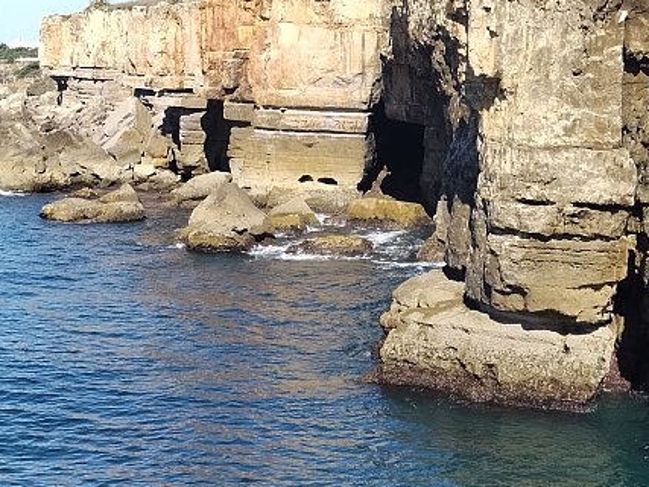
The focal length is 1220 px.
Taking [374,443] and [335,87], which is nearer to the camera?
[374,443]

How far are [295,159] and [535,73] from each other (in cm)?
3915

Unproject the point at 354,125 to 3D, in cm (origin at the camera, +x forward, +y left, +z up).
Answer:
(6910, -168, 668)

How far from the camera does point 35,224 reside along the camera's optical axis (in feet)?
211

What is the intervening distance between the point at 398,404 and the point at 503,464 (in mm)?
4934

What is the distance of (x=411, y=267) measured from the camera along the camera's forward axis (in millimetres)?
49809

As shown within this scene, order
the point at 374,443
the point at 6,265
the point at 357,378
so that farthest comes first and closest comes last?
1. the point at 6,265
2. the point at 357,378
3. the point at 374,443

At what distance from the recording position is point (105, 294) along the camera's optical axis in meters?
46.1

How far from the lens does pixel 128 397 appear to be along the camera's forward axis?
3270cm

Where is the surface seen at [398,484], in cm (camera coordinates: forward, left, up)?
(2621, -157, -514)

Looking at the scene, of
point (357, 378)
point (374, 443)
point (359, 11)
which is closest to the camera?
point (374, 443)

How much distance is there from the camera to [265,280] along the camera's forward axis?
1902 inches

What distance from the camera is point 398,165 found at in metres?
73.5

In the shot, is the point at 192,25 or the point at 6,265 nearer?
the point at 6,265

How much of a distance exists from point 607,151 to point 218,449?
478 inches

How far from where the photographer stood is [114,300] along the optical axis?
148 feet

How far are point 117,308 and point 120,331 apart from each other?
3.58 metres

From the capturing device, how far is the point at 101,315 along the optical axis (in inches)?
1671

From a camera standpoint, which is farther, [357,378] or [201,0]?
[201,0]

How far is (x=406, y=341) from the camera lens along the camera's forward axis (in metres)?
33.1

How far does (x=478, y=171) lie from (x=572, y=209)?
151 inches

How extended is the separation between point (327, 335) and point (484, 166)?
32.0ft

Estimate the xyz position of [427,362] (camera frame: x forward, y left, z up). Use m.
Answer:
(32.65, -2.72, -3.17)
